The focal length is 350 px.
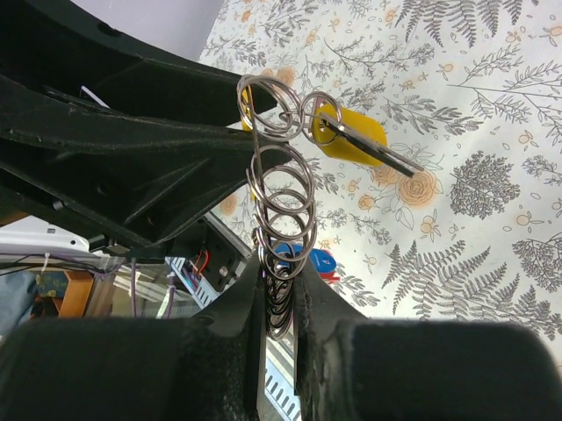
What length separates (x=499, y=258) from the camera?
29.9cm

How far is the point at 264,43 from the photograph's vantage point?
0.536 m

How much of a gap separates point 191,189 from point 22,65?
7.9cm

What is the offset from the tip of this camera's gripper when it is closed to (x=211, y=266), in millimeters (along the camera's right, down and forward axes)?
(-111, 61, 380)

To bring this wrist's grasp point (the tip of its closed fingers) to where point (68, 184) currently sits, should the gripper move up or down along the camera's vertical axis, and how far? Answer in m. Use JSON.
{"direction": "up", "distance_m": 0.030}

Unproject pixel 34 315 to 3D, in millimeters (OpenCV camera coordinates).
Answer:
(-591, 239, 804)

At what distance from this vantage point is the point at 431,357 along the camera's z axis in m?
0.032

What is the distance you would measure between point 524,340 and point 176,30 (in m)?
0.772

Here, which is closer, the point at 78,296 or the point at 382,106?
the point at 382,106

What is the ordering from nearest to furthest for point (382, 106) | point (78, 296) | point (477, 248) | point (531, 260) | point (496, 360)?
point (496, 360), point (531, 260), point (477, 248), point (382, 106), point (78, 296)

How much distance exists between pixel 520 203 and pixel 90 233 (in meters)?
0.325

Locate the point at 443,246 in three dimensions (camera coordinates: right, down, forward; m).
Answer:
(0.153, 0.030, 0.330)

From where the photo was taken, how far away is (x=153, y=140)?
12.8 cm

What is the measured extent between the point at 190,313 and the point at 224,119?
0.456 metres

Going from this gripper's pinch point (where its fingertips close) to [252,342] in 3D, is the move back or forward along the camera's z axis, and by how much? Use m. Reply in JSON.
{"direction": "back", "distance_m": 0.074}

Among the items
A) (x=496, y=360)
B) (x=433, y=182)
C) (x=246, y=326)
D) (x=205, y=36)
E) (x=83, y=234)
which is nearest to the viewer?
(x=496, y=360)

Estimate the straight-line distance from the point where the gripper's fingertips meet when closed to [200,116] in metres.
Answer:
0.083

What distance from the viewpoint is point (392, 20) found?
0.399 metres

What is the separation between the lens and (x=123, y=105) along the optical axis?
6.27 inches

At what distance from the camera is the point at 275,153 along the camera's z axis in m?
0.153

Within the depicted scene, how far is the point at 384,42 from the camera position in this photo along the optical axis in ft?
1.320

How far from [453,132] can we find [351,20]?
0.689ft

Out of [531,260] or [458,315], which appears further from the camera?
[458,315]

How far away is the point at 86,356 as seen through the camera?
0.105 ft

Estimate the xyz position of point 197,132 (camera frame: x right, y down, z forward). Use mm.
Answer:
(-35, -33, 137)

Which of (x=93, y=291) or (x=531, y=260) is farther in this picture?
(x=93, y=291)

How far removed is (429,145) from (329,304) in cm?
31.4
